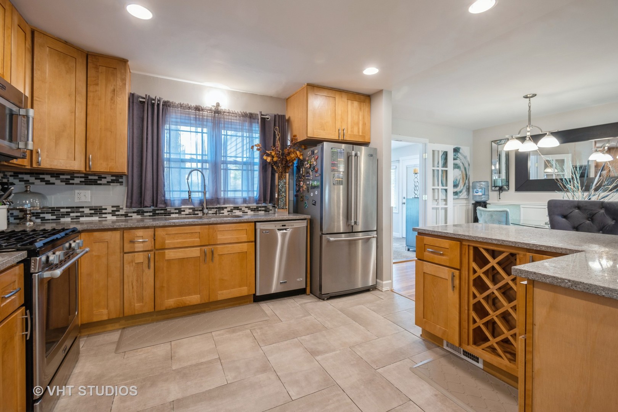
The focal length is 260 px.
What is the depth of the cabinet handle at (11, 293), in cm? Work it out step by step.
Opposite edges: (2, 298), (21, 288)
True size ≈ 8.9 cm
Size in pixels = sqrt((21 - 2)^2 + (298 - 288)^2) = 21 px
Distance from the camera = focal length * true size / size in pixels = 260 * 8.9 / 21 = 110.2 cm
